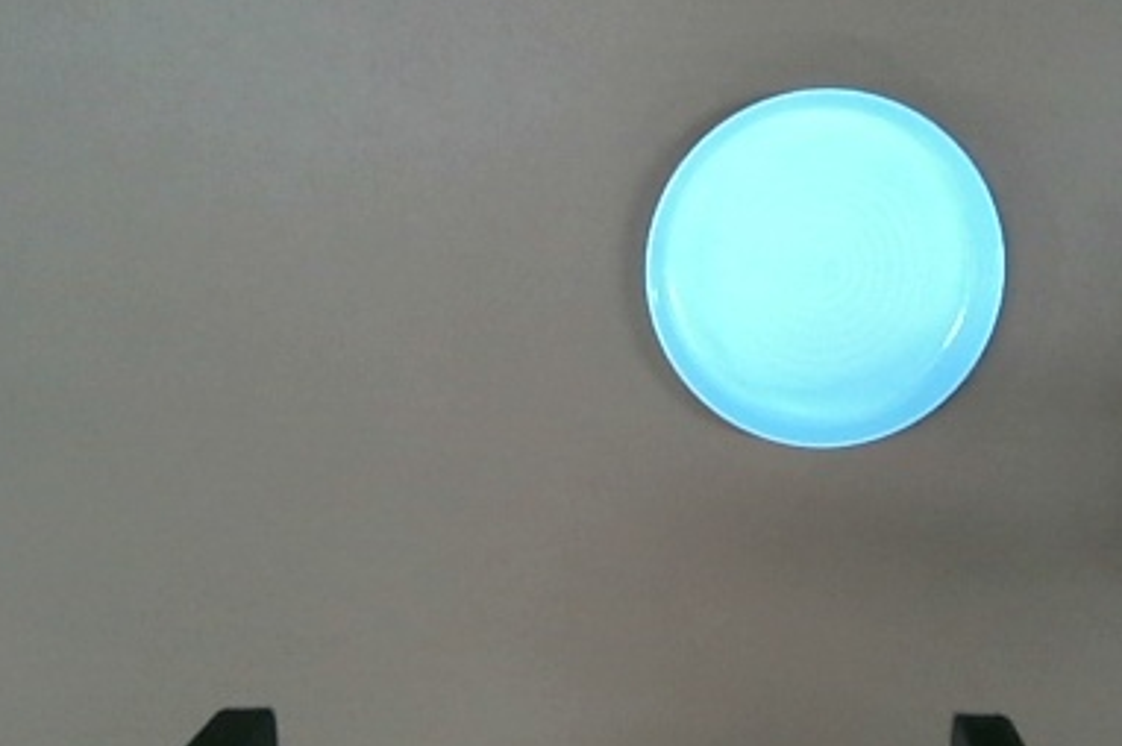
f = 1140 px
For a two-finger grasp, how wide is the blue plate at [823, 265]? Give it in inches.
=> 7.3 in
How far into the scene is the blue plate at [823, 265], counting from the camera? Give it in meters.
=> 0.598 m
